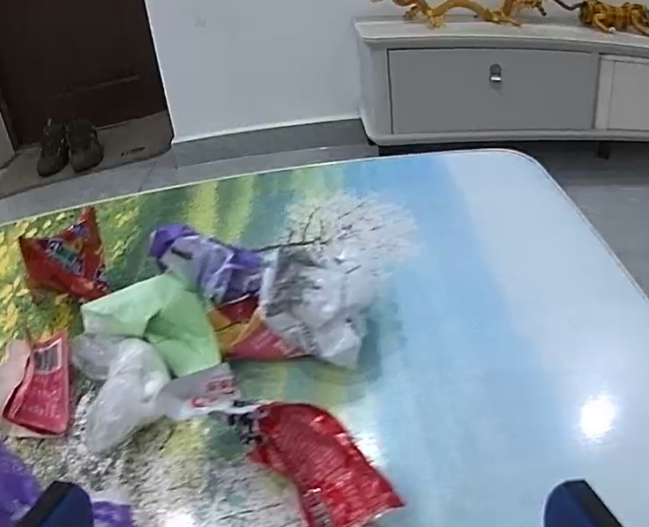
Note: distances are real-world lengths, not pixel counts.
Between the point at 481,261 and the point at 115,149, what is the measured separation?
76.23 inches

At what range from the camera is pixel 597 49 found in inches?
49.10

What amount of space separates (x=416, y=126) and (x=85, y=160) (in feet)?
3.98

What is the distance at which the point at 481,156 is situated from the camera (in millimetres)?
478

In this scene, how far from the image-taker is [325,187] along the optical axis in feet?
1.49

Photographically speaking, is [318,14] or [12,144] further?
[12,144]

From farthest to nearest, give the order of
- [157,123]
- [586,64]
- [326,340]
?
[157,123]
[586,64]
[326,340]

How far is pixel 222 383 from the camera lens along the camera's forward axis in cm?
25.2

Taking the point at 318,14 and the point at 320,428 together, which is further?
the point at 318,14

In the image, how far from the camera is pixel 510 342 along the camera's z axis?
285 millimetres

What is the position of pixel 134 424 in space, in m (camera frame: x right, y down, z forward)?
(-0.091, 0.076, 0.240)

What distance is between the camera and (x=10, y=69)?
2058 millimetres

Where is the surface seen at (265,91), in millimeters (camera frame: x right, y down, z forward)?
(-179, -537, 1615)

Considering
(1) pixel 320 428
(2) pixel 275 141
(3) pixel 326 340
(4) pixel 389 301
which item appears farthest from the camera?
(2) pixel 275 141

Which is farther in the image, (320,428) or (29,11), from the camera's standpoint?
(29,11)

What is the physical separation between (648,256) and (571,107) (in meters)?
0.48

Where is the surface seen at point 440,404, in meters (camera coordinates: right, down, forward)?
(0.057, 0.069, 0.255)

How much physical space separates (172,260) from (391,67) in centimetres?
113.6

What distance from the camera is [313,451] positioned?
22.1cm

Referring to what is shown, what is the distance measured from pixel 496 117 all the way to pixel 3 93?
2117 mm

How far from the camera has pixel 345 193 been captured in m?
0.44

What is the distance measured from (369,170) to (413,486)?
12.16 inches

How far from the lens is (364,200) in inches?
16.87
